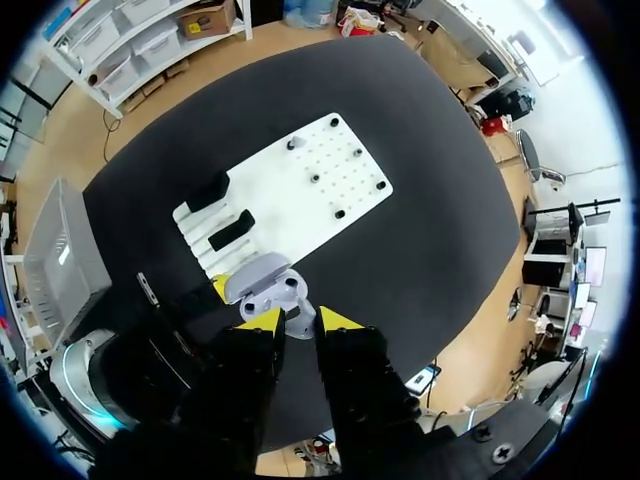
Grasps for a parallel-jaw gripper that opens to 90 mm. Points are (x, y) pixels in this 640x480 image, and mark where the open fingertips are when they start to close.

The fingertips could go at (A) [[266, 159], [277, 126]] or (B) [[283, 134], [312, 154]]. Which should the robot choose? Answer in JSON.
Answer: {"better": "B", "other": "misses"}

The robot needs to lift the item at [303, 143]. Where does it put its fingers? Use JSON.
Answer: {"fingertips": [[281, 132], [307, 164]]}

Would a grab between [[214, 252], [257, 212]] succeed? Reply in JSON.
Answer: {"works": true}

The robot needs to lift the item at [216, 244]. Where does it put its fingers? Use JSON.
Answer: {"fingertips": [[210, 250], [260, 213]]}

